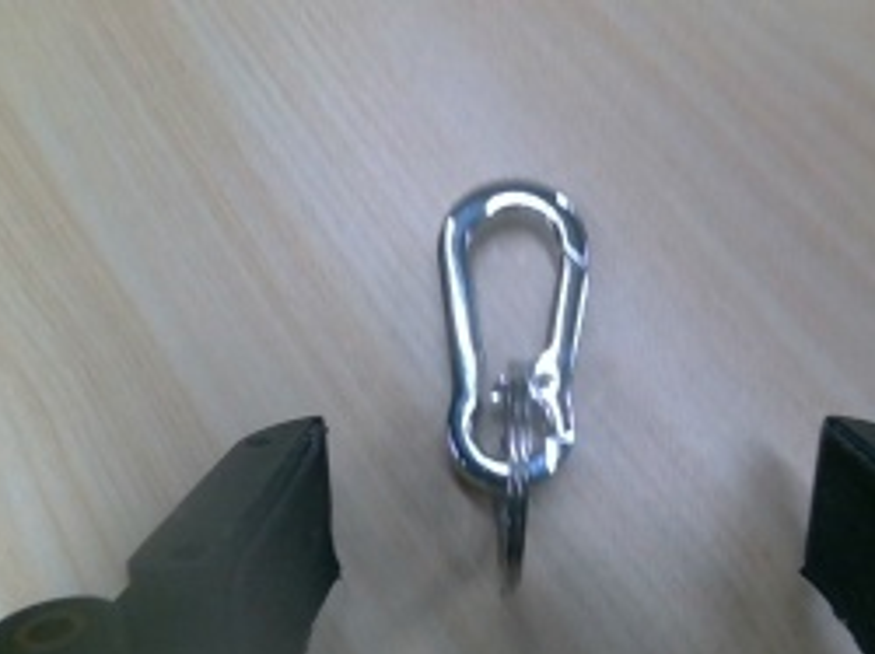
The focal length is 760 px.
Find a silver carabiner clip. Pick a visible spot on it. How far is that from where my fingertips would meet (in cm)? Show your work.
Where the fingertips would meet: pixel (562, 463), depth ≈ 11.2 cm
Silver carabiner clip: pixel (526, 400), depth ≈ 11.8 cm
Ahead = object depth − fingertip depth = 11.8 − 11.2 = 0.6 cm
Right of the fingertips ≈ -0.5 cm
Down from the fingertips ≈ -0.9 cm
Total distance = √(ahead² + right² + down²) = √(0.6² + (-0.5)² + (-0.9)²) = 1.2 cm
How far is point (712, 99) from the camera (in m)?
0.129
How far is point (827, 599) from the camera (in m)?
0.109
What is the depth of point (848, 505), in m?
0.085
